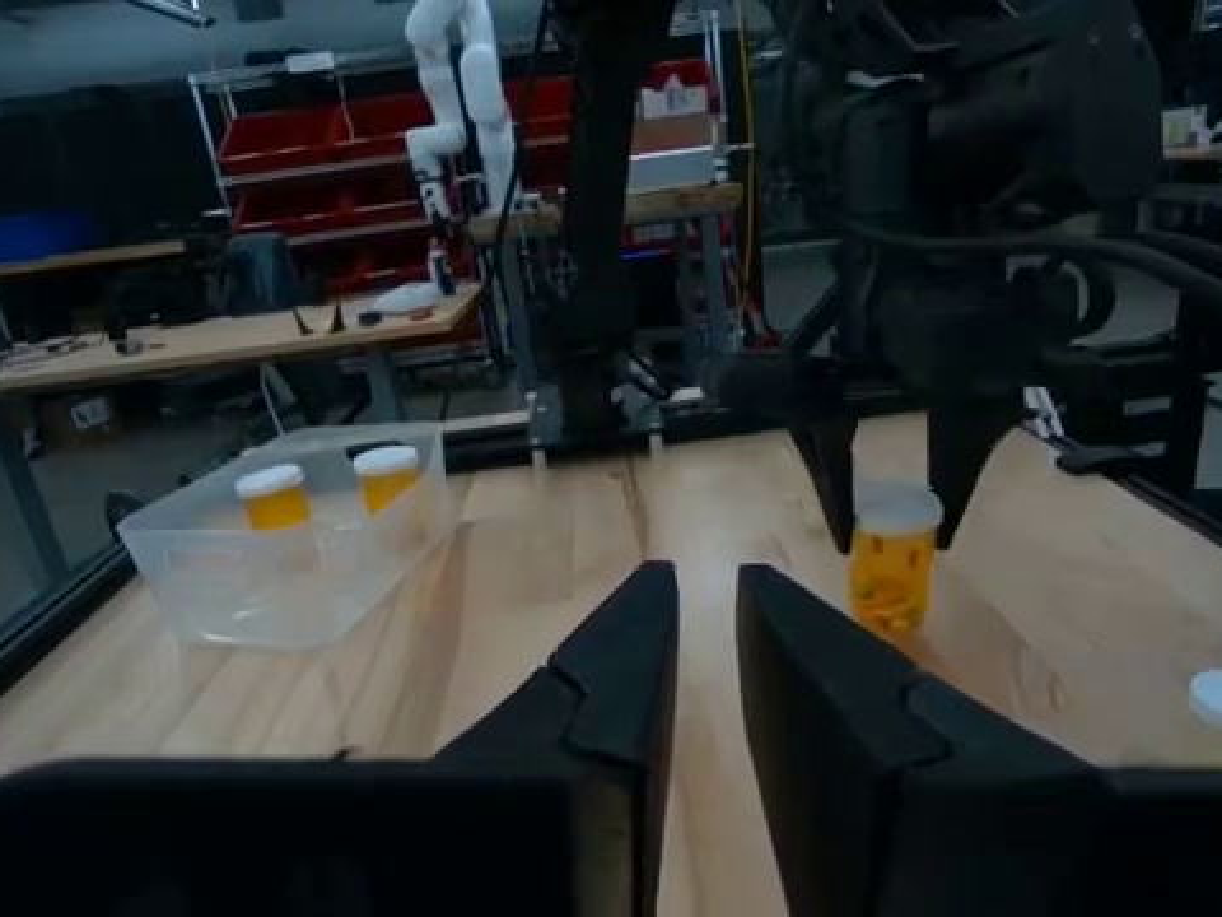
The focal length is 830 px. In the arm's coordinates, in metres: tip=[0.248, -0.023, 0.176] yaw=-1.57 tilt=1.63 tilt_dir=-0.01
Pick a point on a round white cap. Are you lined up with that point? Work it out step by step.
Round white cap: at (897, 508)
Where the gripper would land if lowered straight down: below the picture
Gap right in the picture ~ 0.102 m
Gap up in the picture ~ 0.280 m
Picture right, in the arm's axes = (cos(yaw), sin(yaw)) = (cos(-1.57), sin(-1.57)) = (0.001, -1.000)
Picture up, in the arm's axes = (-sin(yaw), cos(yaw)) = (1.000, 0.001)
Move = gap right * picture right + gap up * picture up = 0.102 * (0.001, -1.000) + 0.280 * (1.000, 0.001) = (0.280, -0.102) m
New position = tip + move = (0.248, -0.023) + (0.280, -0.102) = (0.528, -0.125) m
Distance to move = sqrt(0.280**2 + (-0.102)**2) = 0.298 m
Lined up (within 0.02 m)? 0.298 >= 0.02, so no
